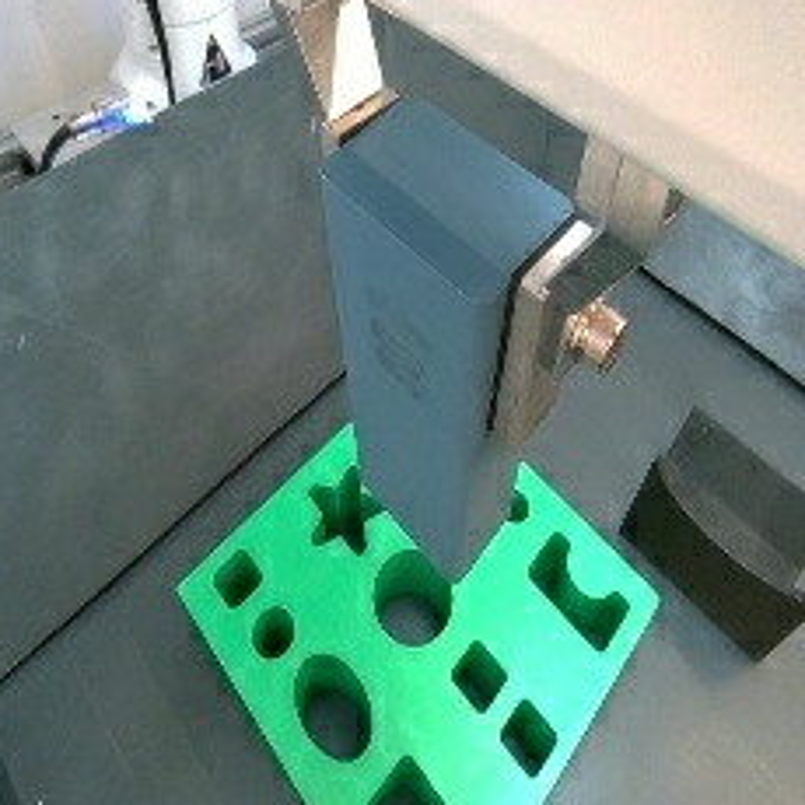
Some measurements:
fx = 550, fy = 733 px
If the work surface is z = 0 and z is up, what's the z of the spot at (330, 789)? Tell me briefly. The spot at (330, 789) is 5.0 cm above the work surface.
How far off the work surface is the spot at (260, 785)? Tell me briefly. The spot at (260, 785) is 0.0 cm above the work surface.
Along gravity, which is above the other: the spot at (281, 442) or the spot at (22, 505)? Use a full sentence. Of the spot at (281, 442) and the spot at (22, 505), the spot at (22, 505) is higher.
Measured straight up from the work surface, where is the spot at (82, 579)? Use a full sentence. Relative to the work surface, the height of the spot at (82, 579) is 1.7 cm.
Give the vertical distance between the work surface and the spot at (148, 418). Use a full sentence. Measured up from the work surface, the spot at (148, 418) is at 6.0 cm.
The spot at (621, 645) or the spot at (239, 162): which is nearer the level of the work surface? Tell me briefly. The one that's lower is the spot at (621, 645).
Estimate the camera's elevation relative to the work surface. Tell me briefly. The lens's height over the work surface is 38.8 cm.
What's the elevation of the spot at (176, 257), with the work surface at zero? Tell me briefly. The spot at (176, 257) is 12.9 cm above the work surface.
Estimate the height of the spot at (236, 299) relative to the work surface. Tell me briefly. The spot at (236, 299) is 8.6 cm above the work surface.
